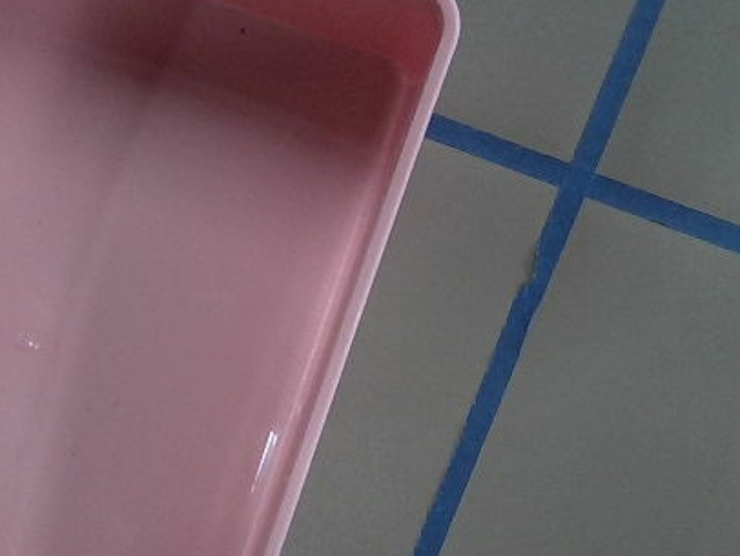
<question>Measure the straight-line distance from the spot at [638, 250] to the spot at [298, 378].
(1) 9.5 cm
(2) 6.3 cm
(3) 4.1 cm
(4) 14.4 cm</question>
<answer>4</answer>
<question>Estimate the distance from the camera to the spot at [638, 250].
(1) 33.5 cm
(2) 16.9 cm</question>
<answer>1</answer>
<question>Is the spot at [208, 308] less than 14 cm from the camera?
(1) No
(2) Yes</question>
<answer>1</answer>
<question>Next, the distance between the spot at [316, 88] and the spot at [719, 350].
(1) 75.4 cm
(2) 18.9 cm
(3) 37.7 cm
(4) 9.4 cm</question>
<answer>2</answer>
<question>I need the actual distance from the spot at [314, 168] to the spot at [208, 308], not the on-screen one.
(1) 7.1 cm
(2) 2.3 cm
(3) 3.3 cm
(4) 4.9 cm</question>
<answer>1</answer>
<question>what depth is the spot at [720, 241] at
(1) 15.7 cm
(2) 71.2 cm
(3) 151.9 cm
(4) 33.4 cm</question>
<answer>4</answer>
